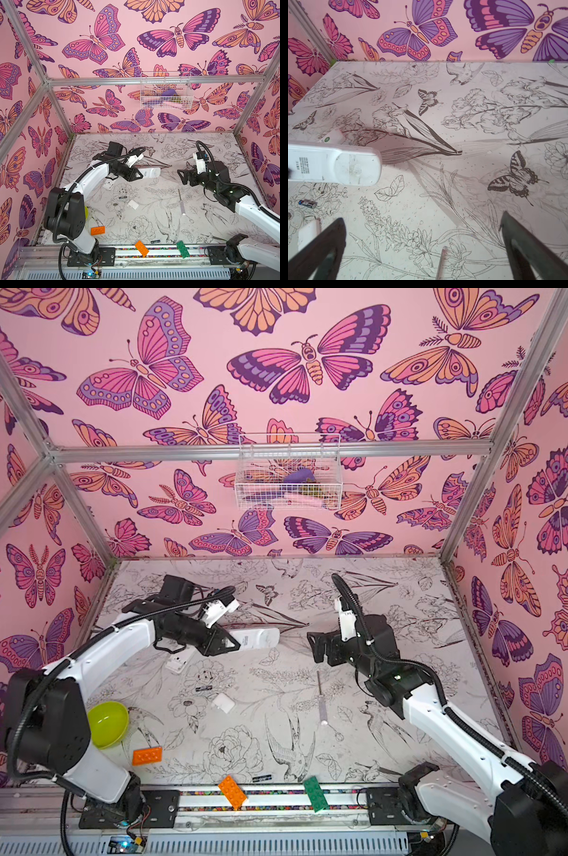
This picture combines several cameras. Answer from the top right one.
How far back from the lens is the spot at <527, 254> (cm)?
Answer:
7.5 centimetres
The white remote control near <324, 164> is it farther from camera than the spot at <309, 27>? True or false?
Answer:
False
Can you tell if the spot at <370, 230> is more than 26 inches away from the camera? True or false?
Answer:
False
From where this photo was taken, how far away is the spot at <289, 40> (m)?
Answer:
0.583 metres
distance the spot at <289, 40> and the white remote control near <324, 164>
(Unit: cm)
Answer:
67.0 centimetres
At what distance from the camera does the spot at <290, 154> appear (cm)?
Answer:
19.6 centimetres
